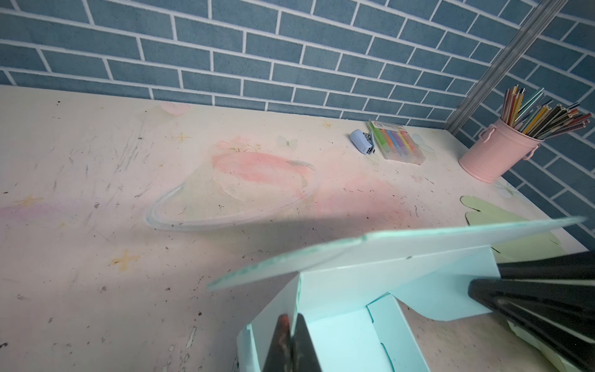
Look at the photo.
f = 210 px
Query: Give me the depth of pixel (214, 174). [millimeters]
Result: 330 mm
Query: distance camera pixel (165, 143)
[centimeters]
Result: 35.1 cm
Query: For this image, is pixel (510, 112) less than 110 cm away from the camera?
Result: yes
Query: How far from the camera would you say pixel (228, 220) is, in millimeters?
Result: 283 mm
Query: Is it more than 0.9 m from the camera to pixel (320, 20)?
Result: no
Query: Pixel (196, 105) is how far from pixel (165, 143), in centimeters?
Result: 13.6 cm
